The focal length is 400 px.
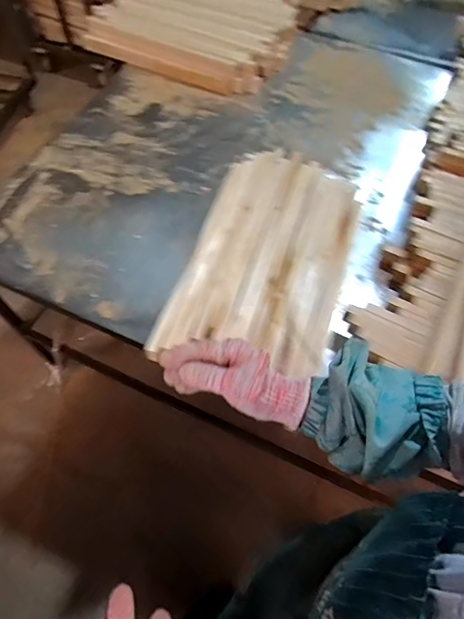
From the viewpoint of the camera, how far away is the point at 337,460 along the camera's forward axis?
1.340ft

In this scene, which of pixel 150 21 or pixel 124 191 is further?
pixel 150 21

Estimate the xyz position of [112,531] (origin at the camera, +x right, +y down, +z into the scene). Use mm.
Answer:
(-348, 643, 1167)

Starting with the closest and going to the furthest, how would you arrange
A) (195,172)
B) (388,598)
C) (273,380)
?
(388,598) → (273,380) → (195,172)

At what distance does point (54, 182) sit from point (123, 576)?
1.06 meters

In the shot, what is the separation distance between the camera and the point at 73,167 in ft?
3.15

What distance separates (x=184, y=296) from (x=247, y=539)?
2.418 ft

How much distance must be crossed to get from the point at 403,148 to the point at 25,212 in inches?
35.56

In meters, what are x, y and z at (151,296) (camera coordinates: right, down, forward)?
(-0.164, -0.026, 0.804)

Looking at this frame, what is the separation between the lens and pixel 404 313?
2.278ft

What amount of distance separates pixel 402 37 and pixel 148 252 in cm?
110.4

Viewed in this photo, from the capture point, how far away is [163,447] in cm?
121.3

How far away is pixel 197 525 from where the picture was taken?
1.14 meters

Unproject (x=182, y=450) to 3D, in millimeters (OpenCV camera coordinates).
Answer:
(-147, 419, 1193)

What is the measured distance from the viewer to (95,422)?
1.28m

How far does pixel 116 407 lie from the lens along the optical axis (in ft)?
4.20

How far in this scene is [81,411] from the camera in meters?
1.29

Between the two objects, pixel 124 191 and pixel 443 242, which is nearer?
pixel 443 242

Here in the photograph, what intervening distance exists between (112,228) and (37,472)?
822 millimetres

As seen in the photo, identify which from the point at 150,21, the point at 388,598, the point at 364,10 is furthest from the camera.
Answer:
the point at 364,10

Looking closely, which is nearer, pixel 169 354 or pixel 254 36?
pixel 169 354

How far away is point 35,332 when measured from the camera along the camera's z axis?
1.14 meters

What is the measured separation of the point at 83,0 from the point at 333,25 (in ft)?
4.38
